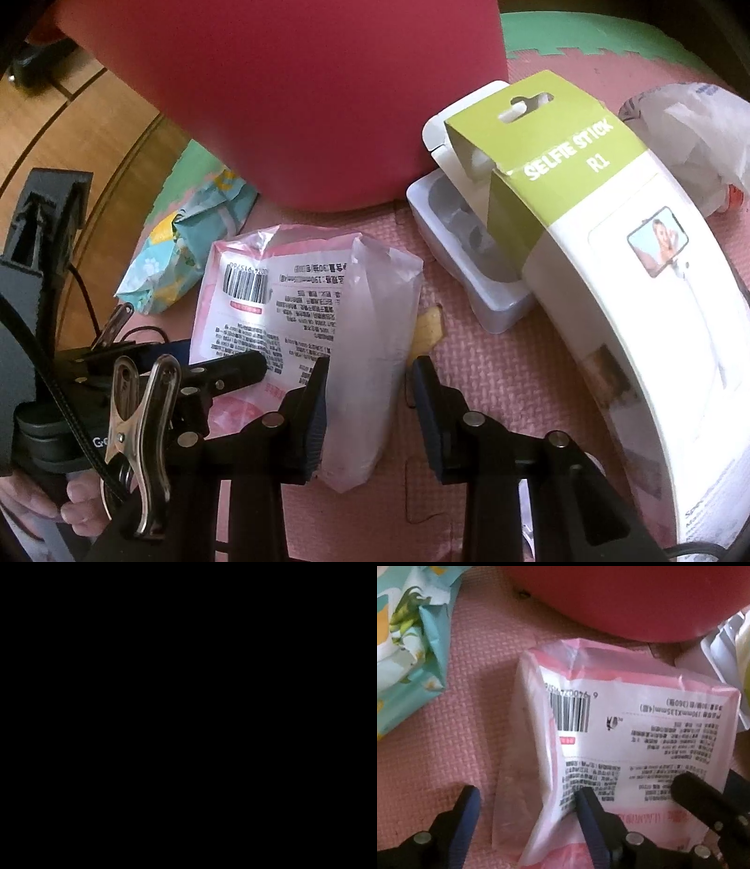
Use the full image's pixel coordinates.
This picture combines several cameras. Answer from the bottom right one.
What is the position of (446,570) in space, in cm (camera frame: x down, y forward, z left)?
(-9.0, 11.1, 6.5)

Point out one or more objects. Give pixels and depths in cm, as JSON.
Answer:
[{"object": "pink foam mat", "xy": [400, 776], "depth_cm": 11.0}]

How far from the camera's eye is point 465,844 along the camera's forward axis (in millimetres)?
80

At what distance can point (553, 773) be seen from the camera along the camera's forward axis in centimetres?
8.8

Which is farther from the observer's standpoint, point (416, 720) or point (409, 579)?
point (416, 720)

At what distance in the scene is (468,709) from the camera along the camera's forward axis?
0.419 ft

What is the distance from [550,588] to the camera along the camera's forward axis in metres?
0.11

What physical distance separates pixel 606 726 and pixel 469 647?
0.09 m

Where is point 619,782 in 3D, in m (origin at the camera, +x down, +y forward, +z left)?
(0.034, 0.123, -0.031)

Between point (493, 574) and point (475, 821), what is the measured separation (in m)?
0.17

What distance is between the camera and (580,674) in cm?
11.1

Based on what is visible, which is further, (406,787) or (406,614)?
(406,787)

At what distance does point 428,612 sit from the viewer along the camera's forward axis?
0.07 meters

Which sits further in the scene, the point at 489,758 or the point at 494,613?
the point at 494,613

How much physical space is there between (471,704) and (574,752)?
6.4cm

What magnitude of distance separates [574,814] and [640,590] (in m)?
0.11

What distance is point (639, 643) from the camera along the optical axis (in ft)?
0.54

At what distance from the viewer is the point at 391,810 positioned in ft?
0.34
